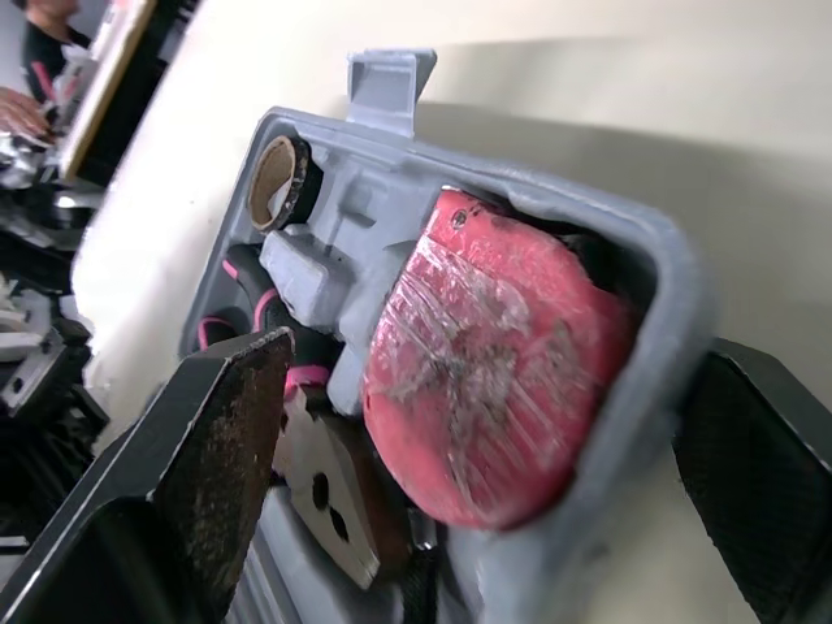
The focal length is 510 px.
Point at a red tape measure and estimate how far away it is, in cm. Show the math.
Location: (482, 312)
Edge pixels: (419, 506), (554, 236)
Size in the image = √((554 − 419)² + (506 − 236)²) = 302 px
Real size ≈ 5.7 cm
Depth = focal length × real size ÷ size in the image = 510 × 5.7 ÷ 302 = 9.6 cm
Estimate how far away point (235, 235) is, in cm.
21.4
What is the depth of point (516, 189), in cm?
10.4
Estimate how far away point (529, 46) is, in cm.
14.2
